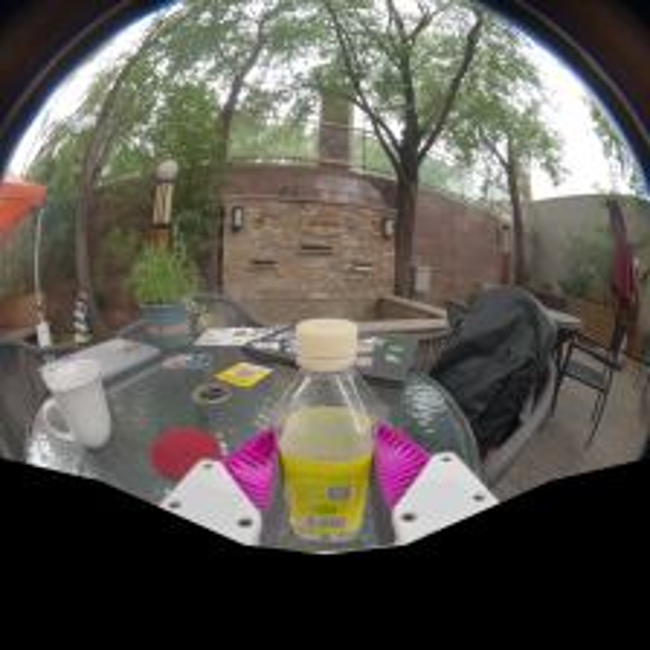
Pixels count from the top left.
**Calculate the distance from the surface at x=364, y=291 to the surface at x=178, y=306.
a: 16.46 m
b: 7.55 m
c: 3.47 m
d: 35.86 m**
c

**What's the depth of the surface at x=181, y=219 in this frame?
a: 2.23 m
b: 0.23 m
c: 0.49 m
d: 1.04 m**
a

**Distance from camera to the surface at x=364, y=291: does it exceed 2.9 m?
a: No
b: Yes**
b

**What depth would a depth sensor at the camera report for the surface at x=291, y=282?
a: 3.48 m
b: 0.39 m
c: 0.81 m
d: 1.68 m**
a

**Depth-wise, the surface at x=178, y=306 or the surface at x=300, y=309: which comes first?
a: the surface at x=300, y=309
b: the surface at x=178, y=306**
b

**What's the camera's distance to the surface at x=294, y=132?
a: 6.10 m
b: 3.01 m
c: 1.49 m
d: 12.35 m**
b

